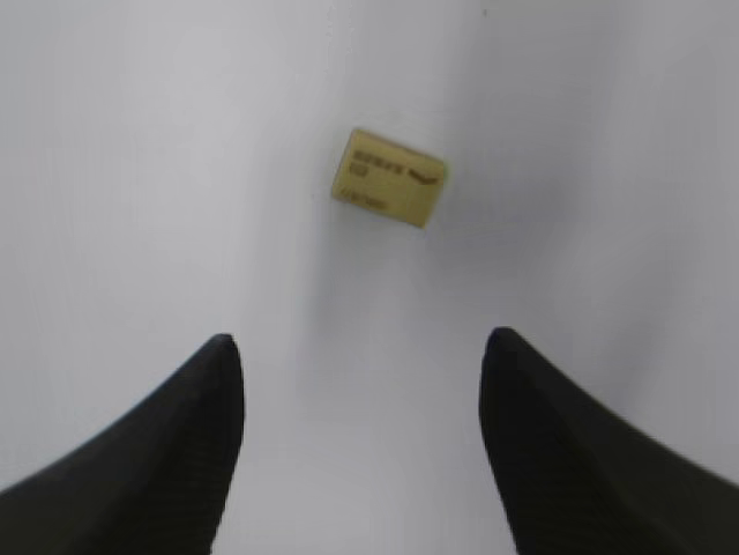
1. Roughly how far is the spot at pixel (x=9, y=67) from the spot at pixel (x=393, y=45) in the actual scene? Use cm. Answer in JSON.
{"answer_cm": 11.1}
2. Roughly how far is the spot at pixel (x=351, y=370) from the spot at pixel (x=109, y=454) in the actual scene? Use cm. Answer in JSON.
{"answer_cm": 13.5}
3. Roughly how far is the spot at pixel (x=537, y=326) from the spot at pixel (x=159, y=340) in the actual scene? Use cm. Answer in JSON.
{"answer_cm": 13.4}
4. does the spot at pixel (x=159, y=340) exceed 10 centimeters in distance from the camera
Answer in JSON.
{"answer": true}
